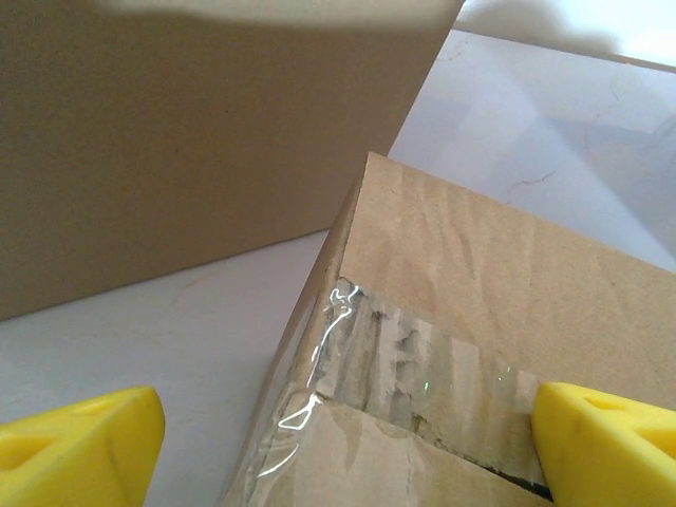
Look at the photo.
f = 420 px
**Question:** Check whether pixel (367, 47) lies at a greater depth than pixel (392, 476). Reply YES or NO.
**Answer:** YES

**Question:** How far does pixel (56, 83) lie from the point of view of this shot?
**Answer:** Around 4.7in

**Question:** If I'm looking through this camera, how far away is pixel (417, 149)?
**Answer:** Around 14.2in

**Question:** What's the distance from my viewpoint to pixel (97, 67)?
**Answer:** Around 4.8in

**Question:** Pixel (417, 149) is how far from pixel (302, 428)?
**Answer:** Around 12.6in

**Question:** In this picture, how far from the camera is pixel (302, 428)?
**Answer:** Around 3.0in

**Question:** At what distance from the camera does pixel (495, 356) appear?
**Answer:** Around 3.7in

